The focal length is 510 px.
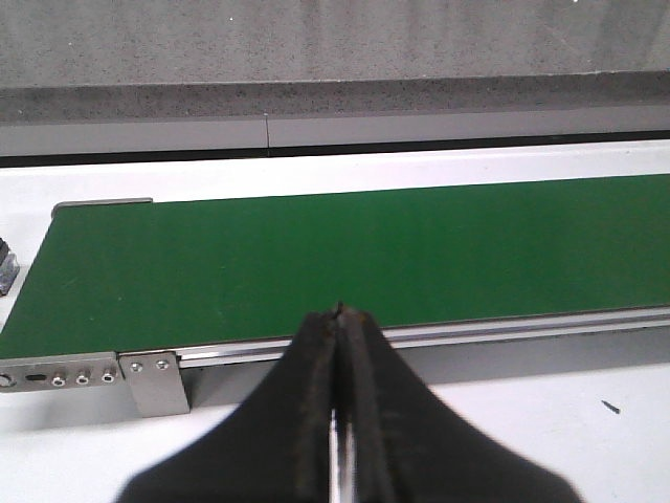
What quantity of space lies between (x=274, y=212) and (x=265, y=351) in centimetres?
13.0

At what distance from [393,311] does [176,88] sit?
0.34 meters

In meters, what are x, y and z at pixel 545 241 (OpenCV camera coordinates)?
(0.164, 0.010, 0.402)

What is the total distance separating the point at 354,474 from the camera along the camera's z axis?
0.254 feet

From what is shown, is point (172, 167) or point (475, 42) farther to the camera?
point (475, 42)

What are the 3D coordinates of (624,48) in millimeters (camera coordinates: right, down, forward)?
(357, -222, 641)

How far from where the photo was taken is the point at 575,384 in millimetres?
387

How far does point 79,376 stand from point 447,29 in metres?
0.59

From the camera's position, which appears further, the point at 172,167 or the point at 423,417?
the point at 172,167

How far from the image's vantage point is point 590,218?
16.76 inches

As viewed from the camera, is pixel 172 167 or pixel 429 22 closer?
pixel 172 167

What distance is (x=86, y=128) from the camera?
0.56m

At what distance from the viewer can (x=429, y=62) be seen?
59.3 cm

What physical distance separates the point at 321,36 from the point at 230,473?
2.108ft

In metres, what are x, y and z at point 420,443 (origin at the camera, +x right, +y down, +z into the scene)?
(0.011, 0.028, 0.067)

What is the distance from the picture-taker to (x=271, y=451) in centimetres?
6.5

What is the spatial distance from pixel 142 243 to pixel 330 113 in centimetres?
27.2

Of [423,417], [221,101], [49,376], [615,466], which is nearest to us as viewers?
[423,417]

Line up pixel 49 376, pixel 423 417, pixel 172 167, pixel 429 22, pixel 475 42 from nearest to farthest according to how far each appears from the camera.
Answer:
1. pixel 423 417
2. pixel 49 376
3. pixel 172 167
4. pixel 475 42
5. pixel 429 22

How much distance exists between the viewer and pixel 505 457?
6.4 centimetres

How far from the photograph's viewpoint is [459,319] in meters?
0.34

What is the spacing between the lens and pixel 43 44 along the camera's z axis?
1.939 feet

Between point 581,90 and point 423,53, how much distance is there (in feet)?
0.61
